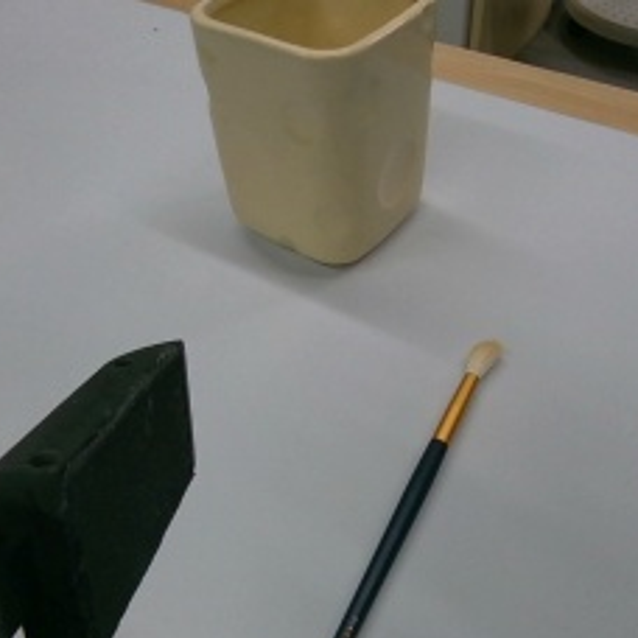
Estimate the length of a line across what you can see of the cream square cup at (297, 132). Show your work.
Physical size ≈ 9.6 cm
Opposite edges: (214, 132), (426, 132)
Size in pixels = 426 − 214 = 212 px
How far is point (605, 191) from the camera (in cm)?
33.7
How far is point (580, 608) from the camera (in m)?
0.193
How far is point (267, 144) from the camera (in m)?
0.254
